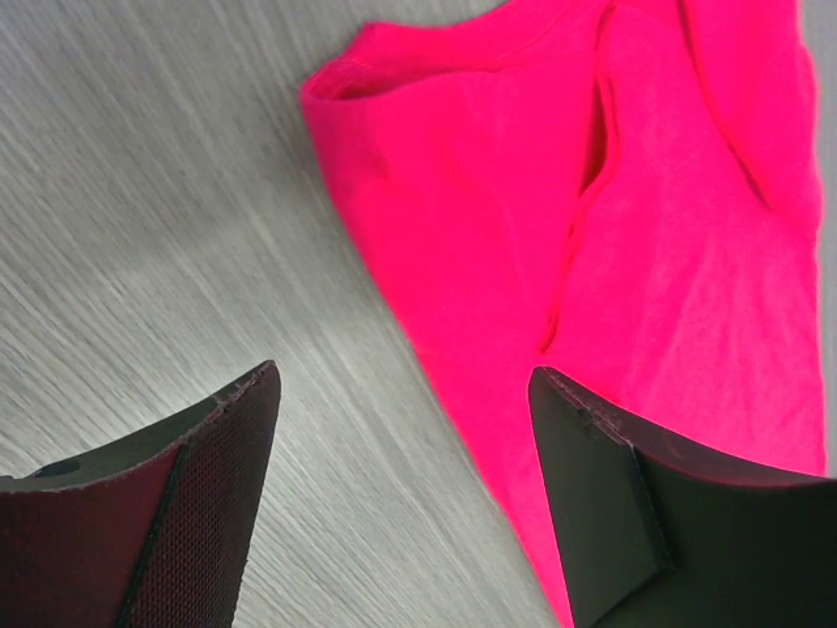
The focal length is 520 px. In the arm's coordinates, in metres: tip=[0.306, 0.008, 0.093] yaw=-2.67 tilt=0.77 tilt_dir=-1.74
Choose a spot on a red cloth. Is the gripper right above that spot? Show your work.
Red cloth: pixel (573, 186)
Spot straight below the gripper: (313, 313)
Error right in the image ≈ 0.136 m
Error up in the image ≈ 0.049 m
Image right, in the arm's axes = (cos(yaw), sin(yaw)) = (cos(-2.67), sin(-2.67)) = (-0.891, -0.454)
Image up, in the arm's axes = (-sin(yaw), cos(yaw)) = (0.454, -0.891)
Move = error right × image right + error up × image up = 0.136 × (-0.891, -0.454) + 0.049 × (0.454, -0.891) = (-0.099, -0.105) m
Target = tip + move = (0.306, 0.008) + (-0.099, -0.105) = (0.207, -0.097) m
Length of the move = √((-0.099)² + (-0.105)²) = 0.144 m
Lined up (within 0.02 m)? 0.144 ≥ 0.02, so no
